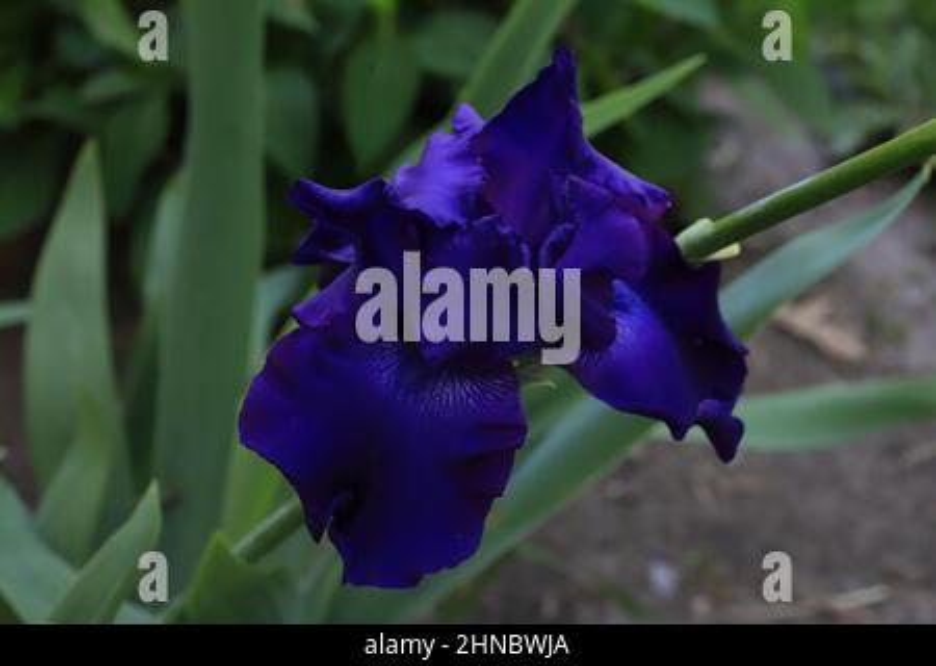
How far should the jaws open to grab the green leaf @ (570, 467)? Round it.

3 cm.

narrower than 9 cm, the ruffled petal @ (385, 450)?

Yes.

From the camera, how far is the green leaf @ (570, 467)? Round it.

66 cm.

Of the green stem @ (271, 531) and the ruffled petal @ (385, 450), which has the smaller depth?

The ruffled petal.

